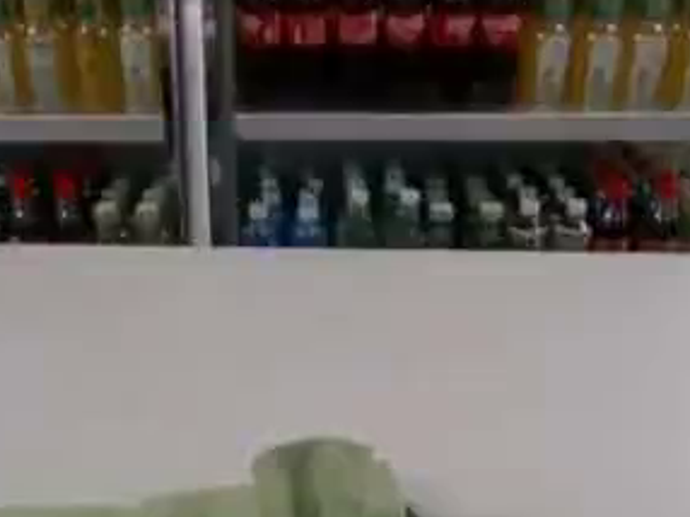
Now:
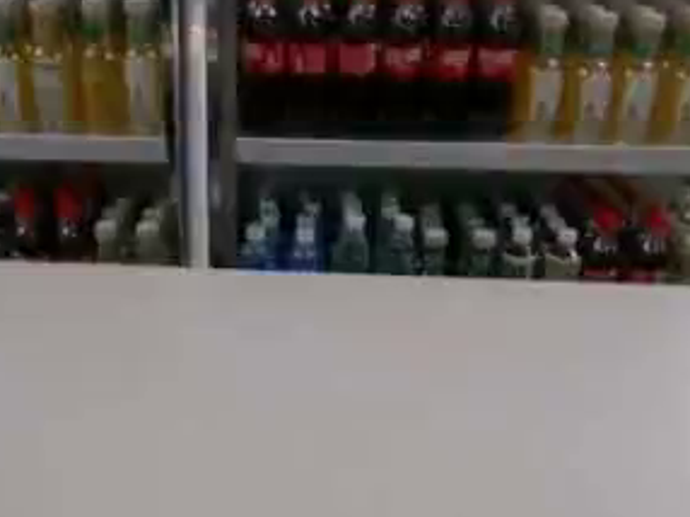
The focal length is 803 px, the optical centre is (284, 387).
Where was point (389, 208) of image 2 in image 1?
[394, 183]
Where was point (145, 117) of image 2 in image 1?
[142, 95]
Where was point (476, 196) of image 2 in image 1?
[483, 168]
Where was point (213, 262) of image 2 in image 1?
[214, 241]
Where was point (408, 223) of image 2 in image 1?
[414, 197]
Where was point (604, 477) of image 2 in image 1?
[625, 459]
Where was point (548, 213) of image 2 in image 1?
[557, 184]
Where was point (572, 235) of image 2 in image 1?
[582, 206]
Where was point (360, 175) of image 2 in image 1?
[363, 149]
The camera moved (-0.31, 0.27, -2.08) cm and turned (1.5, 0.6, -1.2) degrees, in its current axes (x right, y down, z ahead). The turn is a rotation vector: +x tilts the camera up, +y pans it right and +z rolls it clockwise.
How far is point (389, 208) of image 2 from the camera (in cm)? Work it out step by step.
Same point in image 1: (394, 183)
Lens distortion: small
Without the rotation = (394, 183) rotated by (-1.5, -0.6, 1.2) degrees = (389, 208)
Disparity in x = 389 - 389 = 0 px, too small to triangulate
Estimated depth ~ 138.0 cm
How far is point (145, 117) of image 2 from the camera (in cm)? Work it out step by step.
Same point in image 1: (142, 95)
Lens distortion: small
Without the rotation = (142, 95) rotated by (-1.5, -0.6, 1.2) degrees = (141, 115)
Disparity in x = 141 - 145 = -4 px, too small to triangulate
Estimated depth ~ 124.9 cm
